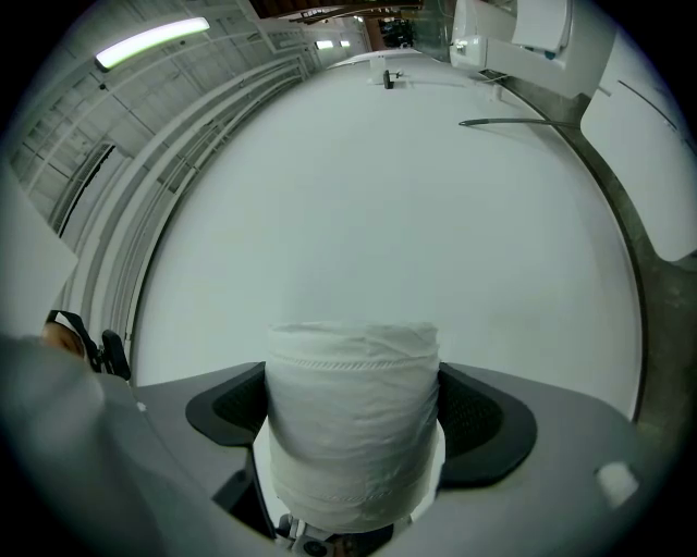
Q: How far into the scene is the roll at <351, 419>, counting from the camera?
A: 6.5 cm.
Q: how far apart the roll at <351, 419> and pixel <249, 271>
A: 34.5 cm.
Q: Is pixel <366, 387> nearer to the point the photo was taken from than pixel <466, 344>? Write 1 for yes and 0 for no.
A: 1
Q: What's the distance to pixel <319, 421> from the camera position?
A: 6.7 cm.
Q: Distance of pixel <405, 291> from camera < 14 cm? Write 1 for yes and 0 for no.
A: 0
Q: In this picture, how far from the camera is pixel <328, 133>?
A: 36.5 cm.
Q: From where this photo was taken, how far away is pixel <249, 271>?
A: 32.2 cm.
